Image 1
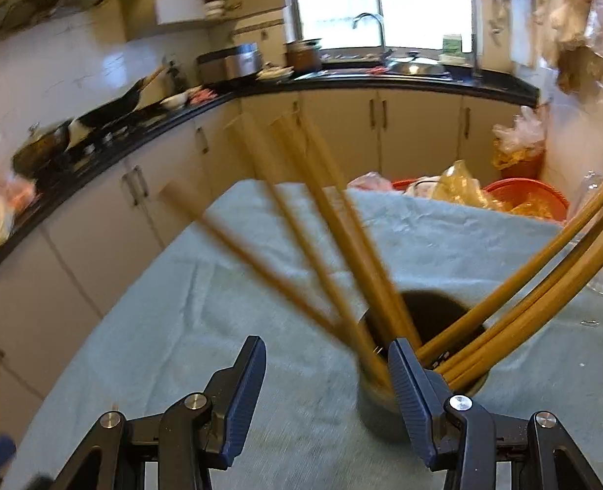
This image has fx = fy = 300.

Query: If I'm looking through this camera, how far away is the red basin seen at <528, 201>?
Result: 66 centimetres.
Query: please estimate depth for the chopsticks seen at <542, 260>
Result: 11 centimetres.
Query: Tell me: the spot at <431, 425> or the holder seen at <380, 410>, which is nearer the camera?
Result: The spot at <431, 425>.
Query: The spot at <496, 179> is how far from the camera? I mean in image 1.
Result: 116 centimetres.
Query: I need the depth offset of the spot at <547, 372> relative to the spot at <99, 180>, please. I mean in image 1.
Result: -65 centimetres.
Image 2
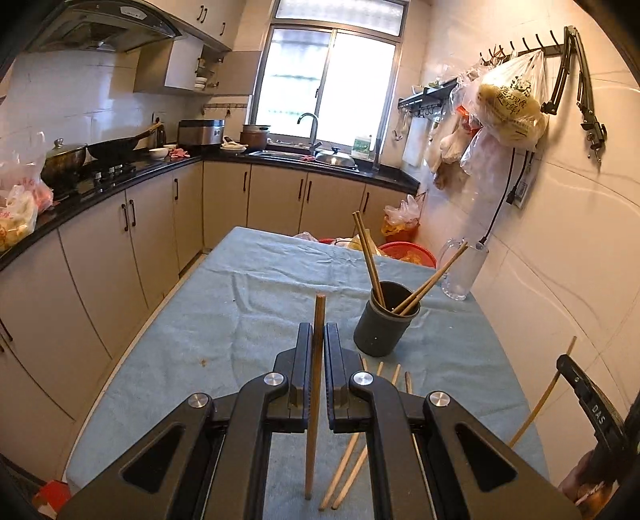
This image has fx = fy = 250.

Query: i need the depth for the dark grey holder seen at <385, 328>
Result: 35 centimetres.
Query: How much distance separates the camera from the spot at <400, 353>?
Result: 40 centimetres.
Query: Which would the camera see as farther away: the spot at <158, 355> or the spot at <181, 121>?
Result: The spot at <181, 121>.
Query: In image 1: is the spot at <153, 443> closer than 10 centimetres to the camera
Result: Yes.
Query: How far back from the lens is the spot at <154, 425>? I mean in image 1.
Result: 7 centimetres.
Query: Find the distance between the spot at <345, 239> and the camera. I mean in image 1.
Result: 15 centimetres.
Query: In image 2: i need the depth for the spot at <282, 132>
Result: 193 centimetres.
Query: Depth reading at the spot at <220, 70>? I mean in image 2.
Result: 149 centimetres.
